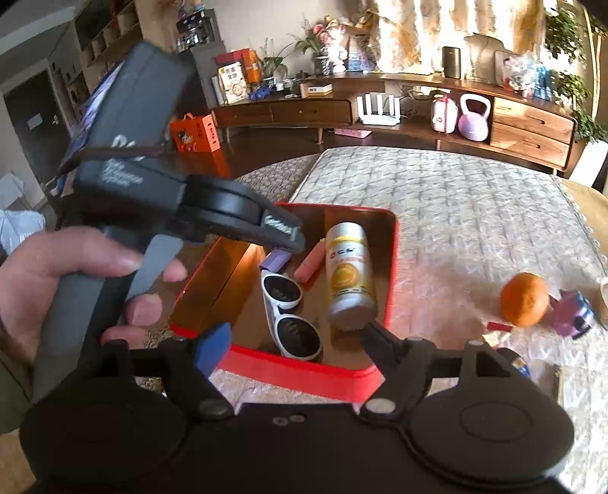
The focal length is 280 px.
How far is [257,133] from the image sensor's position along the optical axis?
212.9 cm

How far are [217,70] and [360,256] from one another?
2.262 metres

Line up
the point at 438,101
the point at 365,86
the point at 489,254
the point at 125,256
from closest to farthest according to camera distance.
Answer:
the point at 125,256 → the point at 489,254 → the point at 438,101 → the point at 365,86

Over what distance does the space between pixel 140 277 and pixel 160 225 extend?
0.110ft

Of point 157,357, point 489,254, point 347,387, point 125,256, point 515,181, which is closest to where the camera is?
point 157,357

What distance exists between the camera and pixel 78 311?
105mm

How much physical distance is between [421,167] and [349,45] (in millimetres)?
1586

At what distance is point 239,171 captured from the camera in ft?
5.583

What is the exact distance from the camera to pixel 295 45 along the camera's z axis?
63.05 inches

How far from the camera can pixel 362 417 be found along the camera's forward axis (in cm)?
5.4

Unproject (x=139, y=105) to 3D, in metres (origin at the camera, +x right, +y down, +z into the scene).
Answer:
(-0.064, -0.062, 0.089)

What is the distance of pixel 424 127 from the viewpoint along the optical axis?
4.699ft

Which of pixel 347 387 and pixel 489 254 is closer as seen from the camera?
pixel 347 387

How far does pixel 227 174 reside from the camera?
171.0cm

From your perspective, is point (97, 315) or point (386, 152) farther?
point (386, 152)

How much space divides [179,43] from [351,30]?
1458 millimetres

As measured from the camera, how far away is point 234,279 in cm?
32.4

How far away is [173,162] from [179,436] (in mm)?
2463

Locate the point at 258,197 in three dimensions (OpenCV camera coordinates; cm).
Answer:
(-1.8, -2.9, 12.8)

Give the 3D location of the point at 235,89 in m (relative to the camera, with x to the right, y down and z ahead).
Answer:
(-0.480, -1.305, 1.850)

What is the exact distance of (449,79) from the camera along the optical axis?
1231 mm

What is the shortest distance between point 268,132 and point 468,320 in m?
2.207

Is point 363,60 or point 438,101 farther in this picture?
point 363,60
